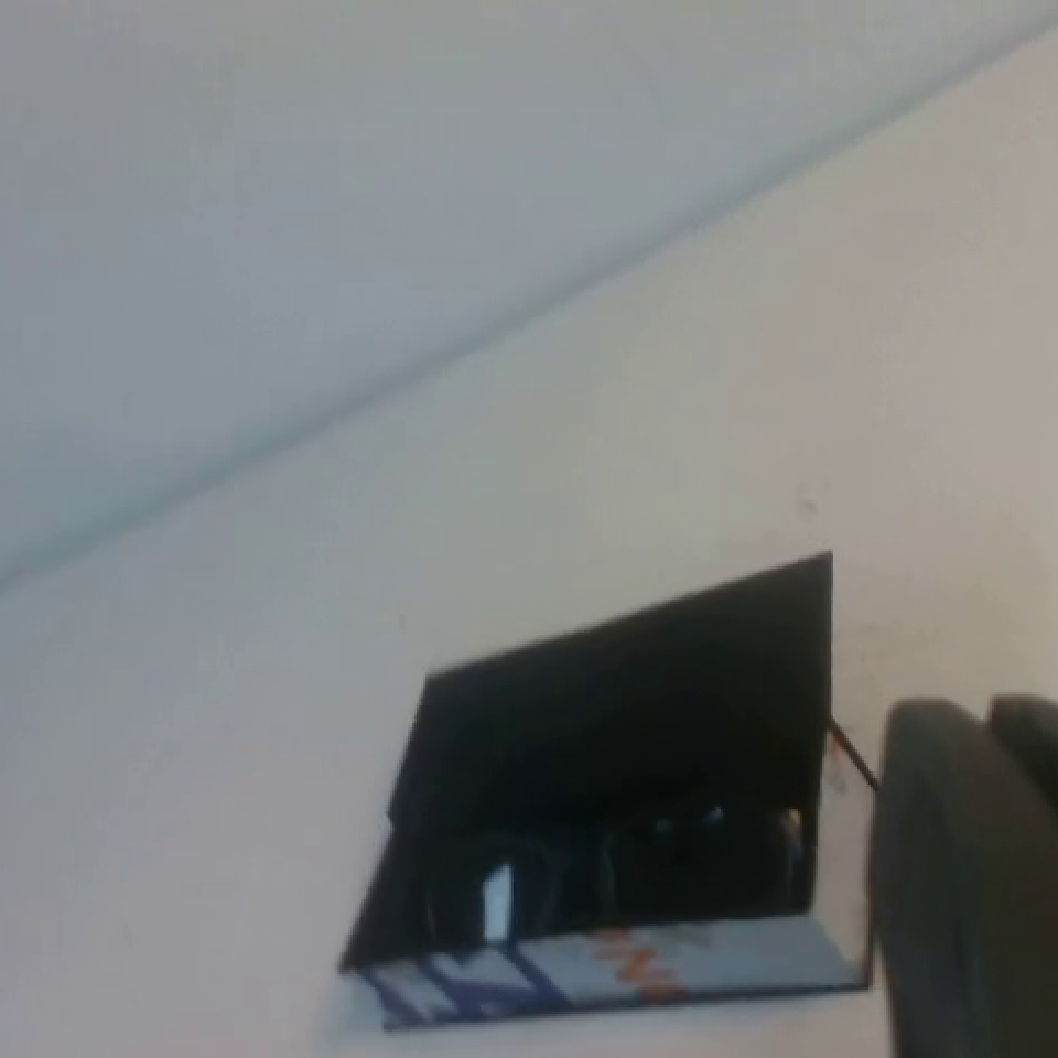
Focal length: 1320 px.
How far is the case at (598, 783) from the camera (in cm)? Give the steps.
True size ≈ 12.5 cm
Opposite edges: (586, 632), (618, 1005)
Size in pixels = √((618 − 586)² + (1005 − 632)²) = 374 px
Depth = focal length × true size ÷ size in pixels = 1320 × 12.5 ÷ 374 = 44.1 cm
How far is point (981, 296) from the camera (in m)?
0.553
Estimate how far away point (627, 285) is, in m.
0.771
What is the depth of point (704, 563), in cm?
53.1
